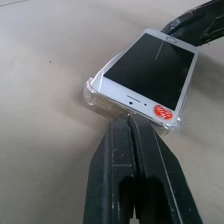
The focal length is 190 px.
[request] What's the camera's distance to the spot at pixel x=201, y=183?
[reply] 0.10m
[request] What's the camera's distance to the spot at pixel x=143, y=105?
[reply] 0.11m
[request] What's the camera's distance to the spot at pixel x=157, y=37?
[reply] 0.17m
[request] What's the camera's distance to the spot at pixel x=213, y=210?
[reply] 0.09m
